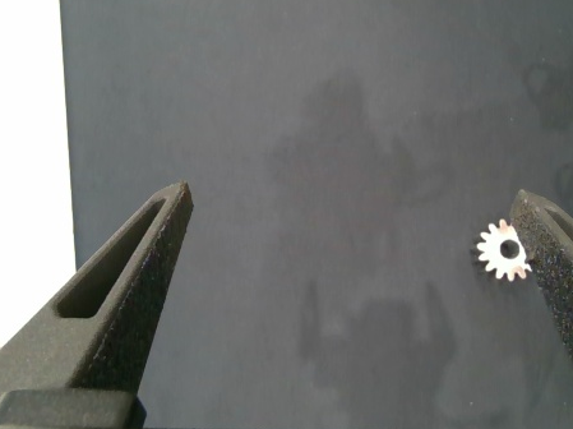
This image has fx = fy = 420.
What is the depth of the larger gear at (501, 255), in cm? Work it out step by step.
Real size: about 4.7 cm
Edges: (489, 227), (512, 279)
Apparent size = sqrt((512 - 489)^2 + (279 - 227)^2) = 57 px
Depth = focal length * real size / apparent size = 420 * 4.7 / 57 = 34.6 cm
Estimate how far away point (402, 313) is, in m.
0.369
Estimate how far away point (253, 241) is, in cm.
40.1
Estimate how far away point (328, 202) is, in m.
0.397
